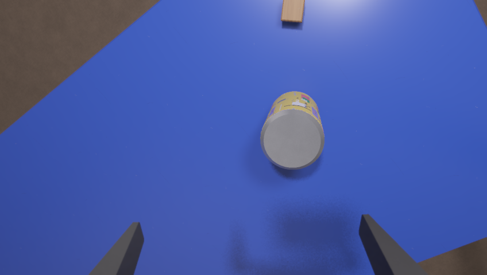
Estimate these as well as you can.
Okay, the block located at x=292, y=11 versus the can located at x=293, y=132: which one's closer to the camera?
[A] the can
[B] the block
A
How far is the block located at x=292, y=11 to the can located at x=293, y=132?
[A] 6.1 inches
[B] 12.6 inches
A
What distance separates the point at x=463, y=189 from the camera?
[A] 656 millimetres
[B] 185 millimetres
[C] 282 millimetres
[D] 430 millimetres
D
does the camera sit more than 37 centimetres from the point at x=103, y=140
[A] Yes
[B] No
A
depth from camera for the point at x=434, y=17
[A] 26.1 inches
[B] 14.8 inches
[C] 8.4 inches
B
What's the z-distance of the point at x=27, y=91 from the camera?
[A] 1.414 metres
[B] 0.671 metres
A
